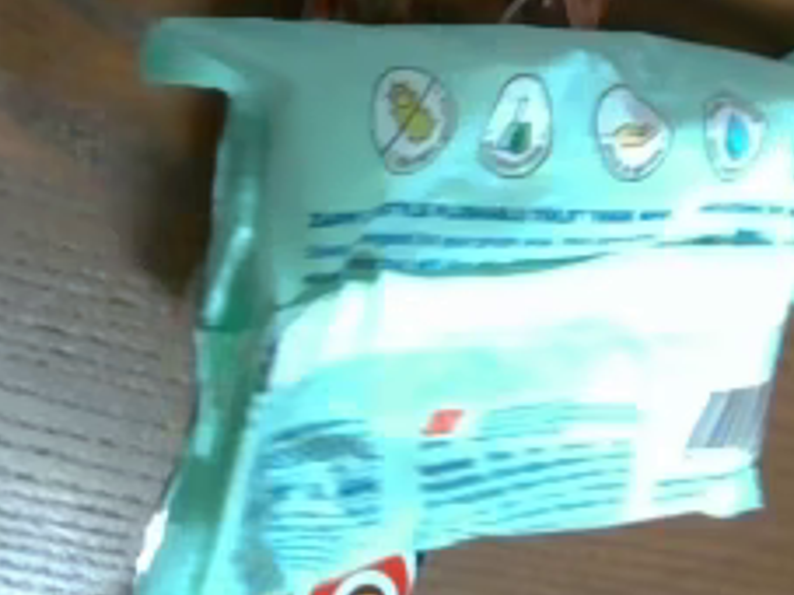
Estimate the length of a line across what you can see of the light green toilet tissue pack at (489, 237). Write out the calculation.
True size ≈ 6.7 cm
Edge pixels: (488, 532), (491, 25)
Apparent size = √((491 − 488)² + (532 − 25)²) = 507 px
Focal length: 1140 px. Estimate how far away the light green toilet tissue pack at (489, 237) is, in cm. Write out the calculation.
Distance = focal length × true size ÷ apparent size = 1140 × 6.7 ÷ 507 = 15.1 cm
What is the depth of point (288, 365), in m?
0.13
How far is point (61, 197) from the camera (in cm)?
17.1
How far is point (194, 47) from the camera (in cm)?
12.7
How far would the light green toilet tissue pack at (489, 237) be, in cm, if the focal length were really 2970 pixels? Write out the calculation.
Distance = focal length × true size ÷ apparent size = 2970 × 6.7 ÷ 507 = 39.2 cm
